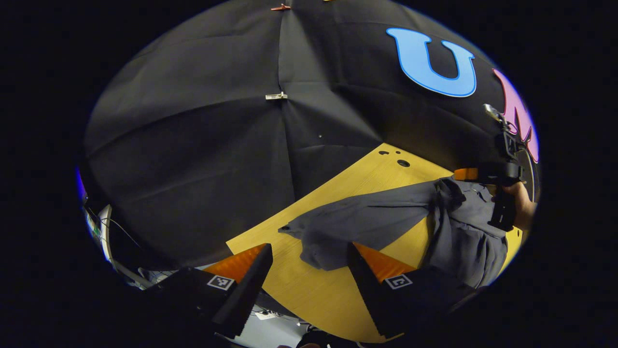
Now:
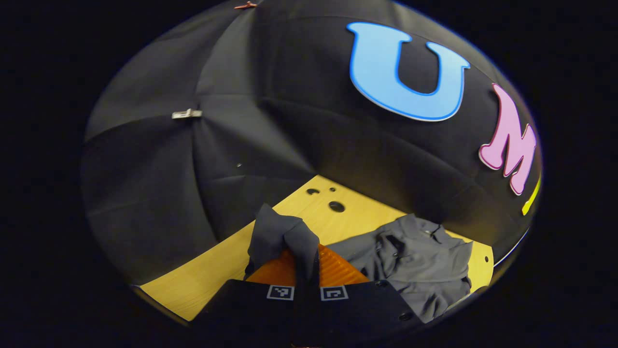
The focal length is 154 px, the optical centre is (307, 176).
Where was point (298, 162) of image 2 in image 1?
[368, 132]
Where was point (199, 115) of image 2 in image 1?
[286, 97]
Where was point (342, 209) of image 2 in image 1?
[407, 164]
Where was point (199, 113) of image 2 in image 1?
[286, 96]
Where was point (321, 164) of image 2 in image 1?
[386, 133]
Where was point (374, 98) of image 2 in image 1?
[420, 83]
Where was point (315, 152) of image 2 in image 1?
[382, 124]
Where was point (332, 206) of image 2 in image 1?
[400, 163]
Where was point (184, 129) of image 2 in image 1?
[273, 108]
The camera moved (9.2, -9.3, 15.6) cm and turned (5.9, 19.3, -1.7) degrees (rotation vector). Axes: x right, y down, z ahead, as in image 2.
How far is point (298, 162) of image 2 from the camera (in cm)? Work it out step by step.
Match in image 1: (368, 132)
Lens distortion: too large to triangulate
Estimated depth ≈ 59.4 cm
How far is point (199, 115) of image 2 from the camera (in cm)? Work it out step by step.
Match in image 1: (286, 97)
Lens distortion: too large to triangulate
Estimated depth ≈ 38.4 cm
